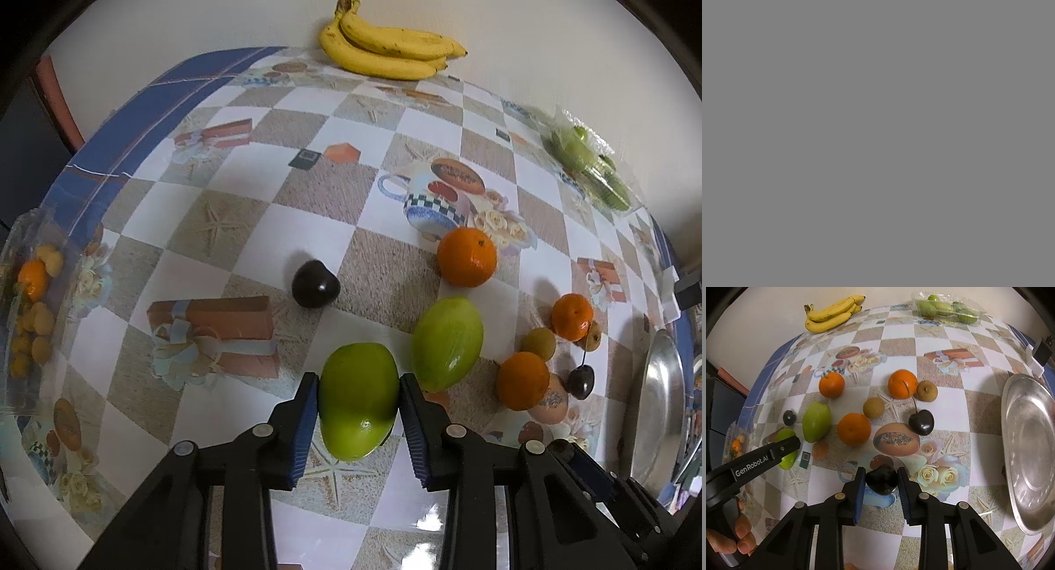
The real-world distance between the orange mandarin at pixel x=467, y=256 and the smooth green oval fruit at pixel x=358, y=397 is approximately 4.1 inches.
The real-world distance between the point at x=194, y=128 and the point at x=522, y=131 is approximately 16.5 inches.
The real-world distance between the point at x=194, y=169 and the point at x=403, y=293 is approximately 8.3 inches.
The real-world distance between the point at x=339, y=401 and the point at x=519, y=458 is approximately 2.7 inches.
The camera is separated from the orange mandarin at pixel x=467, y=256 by 5.9 inches.
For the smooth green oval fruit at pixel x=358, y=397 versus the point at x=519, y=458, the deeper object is the smooth green oval fruit at pixel x=358, y=397.
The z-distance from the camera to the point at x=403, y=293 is 6.7 inches.
